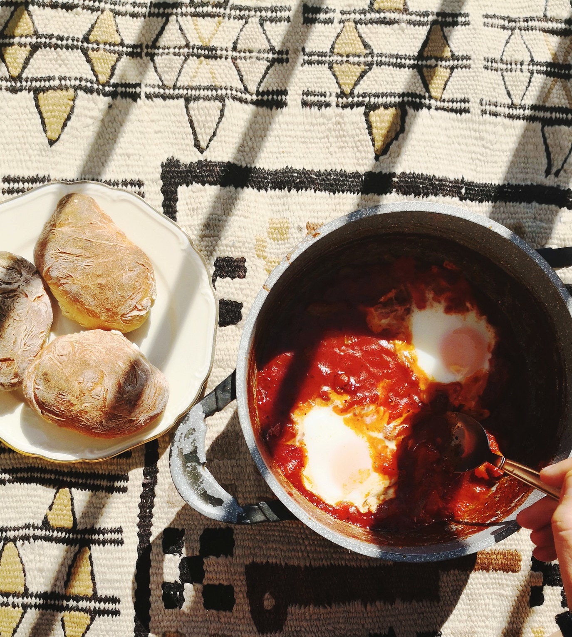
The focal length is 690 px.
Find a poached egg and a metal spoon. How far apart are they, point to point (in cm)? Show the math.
Poached egg: pixel (340, 460), depth ≈ 51.8 cm
Metal spoon: pixel (481, 452), depth ≈ 48.5 cm
Difference across the image ≈ 9.7 cm
Depth difference = 51.8 - 48.5 = 3.3 cm
Straight-line distance = sqrt(difference across the image^2 + depth difference^2) = sqrt(9.7^2 + 3.3^2) = 10.2 cm
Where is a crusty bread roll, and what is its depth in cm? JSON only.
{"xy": [95, 384], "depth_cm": 50.3}
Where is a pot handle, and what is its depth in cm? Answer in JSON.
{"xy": [201, 476], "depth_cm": 44.8}
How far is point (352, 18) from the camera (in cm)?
58.3
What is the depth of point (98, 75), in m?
0.58
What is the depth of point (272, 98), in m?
0.58
